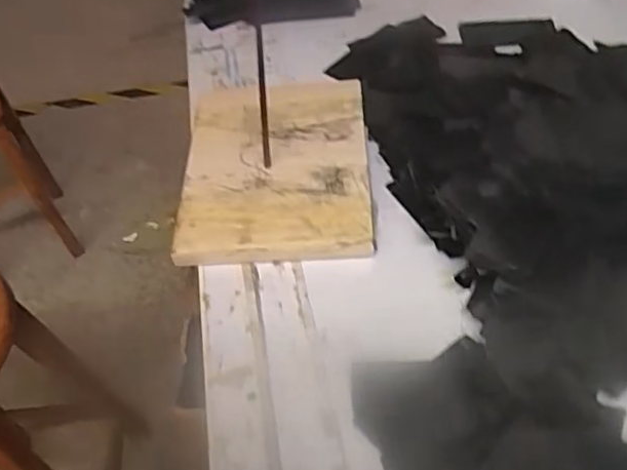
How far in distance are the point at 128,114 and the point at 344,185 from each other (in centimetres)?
161.6

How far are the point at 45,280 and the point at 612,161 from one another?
147.1cm

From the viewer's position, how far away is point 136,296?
1.592 metres

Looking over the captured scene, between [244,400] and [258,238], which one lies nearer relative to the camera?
[244,400]

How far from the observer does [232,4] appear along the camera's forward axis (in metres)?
0.867

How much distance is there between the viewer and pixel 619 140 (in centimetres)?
49.9

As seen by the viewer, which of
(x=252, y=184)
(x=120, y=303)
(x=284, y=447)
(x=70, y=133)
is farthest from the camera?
(x=70, y=133)

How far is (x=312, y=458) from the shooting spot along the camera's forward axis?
455mm

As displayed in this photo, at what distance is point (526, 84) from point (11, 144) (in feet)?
4.069

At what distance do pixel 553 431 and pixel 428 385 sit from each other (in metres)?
0.095

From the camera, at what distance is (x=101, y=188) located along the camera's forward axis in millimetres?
1893

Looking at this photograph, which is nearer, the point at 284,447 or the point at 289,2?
the point at 284,447

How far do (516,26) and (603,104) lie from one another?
32.3cm

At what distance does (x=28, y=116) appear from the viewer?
2.134 m

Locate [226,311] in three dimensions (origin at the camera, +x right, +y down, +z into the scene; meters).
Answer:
(-0.078, 0.068, 0.546)

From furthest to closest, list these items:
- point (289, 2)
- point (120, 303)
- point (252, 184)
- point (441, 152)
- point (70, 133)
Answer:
point (70, 133) → point (120, 303) → point (289, 2) → point (252, 184) → point (441, 152)

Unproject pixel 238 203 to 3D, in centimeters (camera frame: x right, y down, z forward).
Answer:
(-7.4, -3.0, 60.8)

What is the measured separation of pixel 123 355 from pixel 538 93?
1.154 metres

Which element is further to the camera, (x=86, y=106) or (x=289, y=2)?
(x=86, y=106)

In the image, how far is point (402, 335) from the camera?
0.516m

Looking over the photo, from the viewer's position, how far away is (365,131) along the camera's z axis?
0.689 m

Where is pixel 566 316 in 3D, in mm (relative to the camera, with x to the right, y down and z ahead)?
(197, 64, 481)

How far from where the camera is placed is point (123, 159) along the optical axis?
186.7 centimetres
